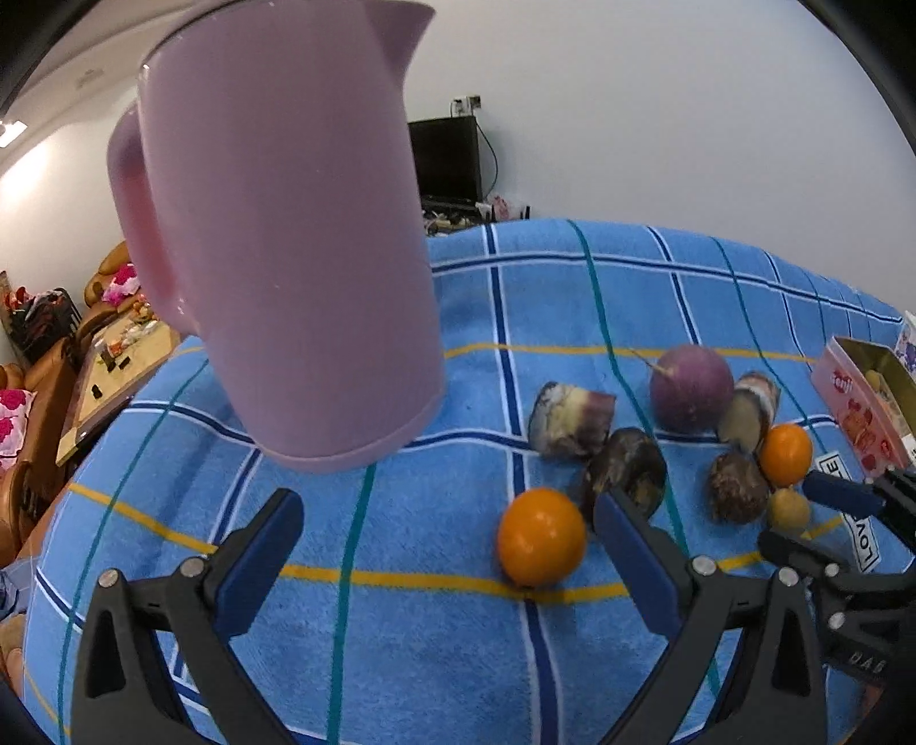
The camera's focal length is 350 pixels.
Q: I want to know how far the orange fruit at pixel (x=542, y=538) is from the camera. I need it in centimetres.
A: About 11.4 centimetres.
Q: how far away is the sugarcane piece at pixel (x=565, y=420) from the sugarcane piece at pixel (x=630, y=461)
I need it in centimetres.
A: About 3.5 centimetres.
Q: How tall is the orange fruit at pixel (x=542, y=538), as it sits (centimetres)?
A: About 2.2 centimetres.
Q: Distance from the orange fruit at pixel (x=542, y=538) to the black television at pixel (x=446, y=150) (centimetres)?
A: About 175.6 centimetres.
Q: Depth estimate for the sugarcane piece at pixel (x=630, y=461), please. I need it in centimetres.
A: About 12.7 centimetres.
